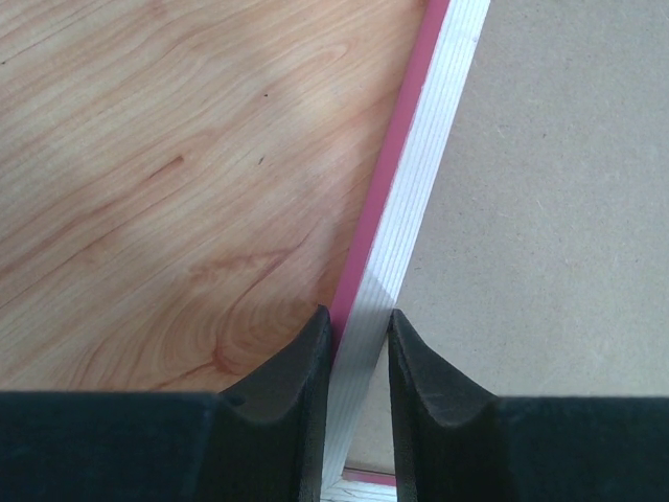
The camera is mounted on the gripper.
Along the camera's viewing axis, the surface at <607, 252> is 18.3 cm out.
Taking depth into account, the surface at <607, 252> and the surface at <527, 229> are 4.4 cm apart.
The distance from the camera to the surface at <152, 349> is 14.1 cm.
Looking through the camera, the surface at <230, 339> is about 14.8 cm away.
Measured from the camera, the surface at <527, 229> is 17.1 cm away.
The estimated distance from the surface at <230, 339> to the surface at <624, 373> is 17.4 cm.
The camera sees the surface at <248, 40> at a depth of 14.4 cm.
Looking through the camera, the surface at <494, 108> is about 16.4 cm away.
